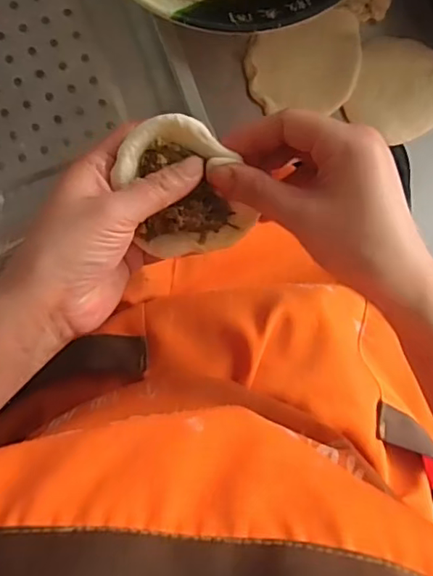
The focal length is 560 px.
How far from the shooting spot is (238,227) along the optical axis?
1.035 ft

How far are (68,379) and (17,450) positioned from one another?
142 millimetres

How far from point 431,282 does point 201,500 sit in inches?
5.82

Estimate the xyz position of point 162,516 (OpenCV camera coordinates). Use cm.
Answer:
(-2.0, 8.0, 22.0)

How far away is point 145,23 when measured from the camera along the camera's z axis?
364mm

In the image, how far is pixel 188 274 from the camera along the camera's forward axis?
455 millimetres

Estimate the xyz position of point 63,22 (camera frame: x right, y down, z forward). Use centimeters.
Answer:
(-11.0, -19.1, 37.5)

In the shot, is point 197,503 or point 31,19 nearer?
point 197,503

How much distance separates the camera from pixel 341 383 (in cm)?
40.4

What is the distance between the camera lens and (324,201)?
27.2 cm

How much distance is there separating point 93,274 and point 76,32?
8.08 inches

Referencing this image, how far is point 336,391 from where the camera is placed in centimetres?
39.9

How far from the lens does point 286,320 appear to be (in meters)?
0.407

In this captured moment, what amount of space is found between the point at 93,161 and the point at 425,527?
9.07 inches

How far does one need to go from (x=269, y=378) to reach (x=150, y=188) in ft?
0.550

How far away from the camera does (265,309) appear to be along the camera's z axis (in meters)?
0.404

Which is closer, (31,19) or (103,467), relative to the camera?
(103,467)

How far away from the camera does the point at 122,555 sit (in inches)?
8.05

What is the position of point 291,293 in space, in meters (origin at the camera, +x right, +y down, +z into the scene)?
(0.054, 0.001, 0.418)

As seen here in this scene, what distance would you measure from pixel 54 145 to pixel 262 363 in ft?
0.699

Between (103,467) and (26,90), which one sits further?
(26,90)
